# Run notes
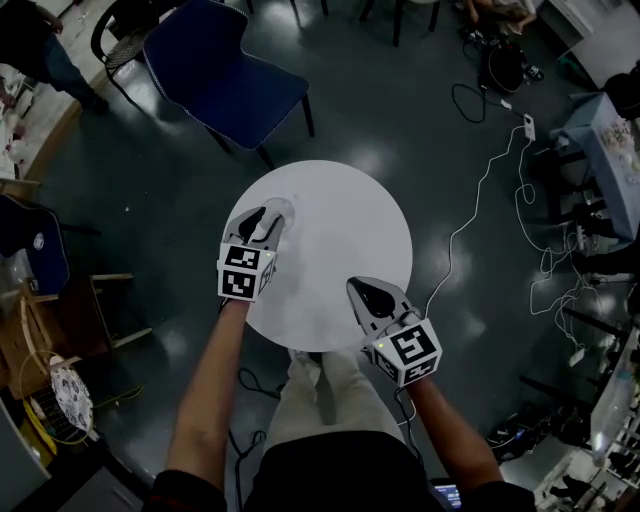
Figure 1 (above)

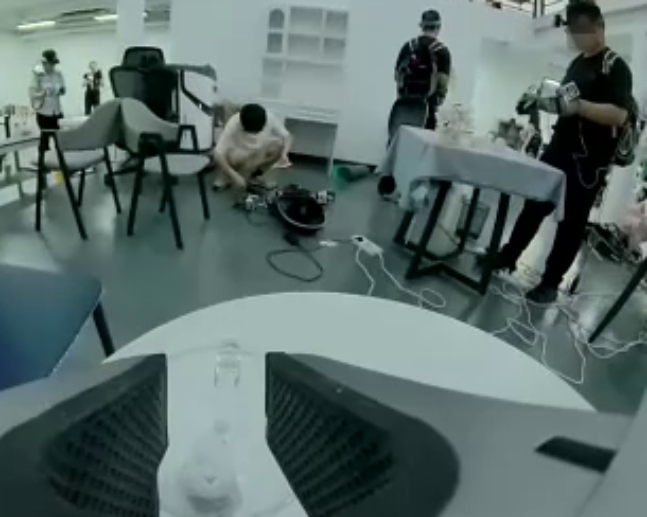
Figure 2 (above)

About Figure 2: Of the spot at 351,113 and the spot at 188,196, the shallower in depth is the spot at 188,196.
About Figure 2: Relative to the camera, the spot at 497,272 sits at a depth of 239 centimetres.
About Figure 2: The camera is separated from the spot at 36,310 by 56 centimetres.
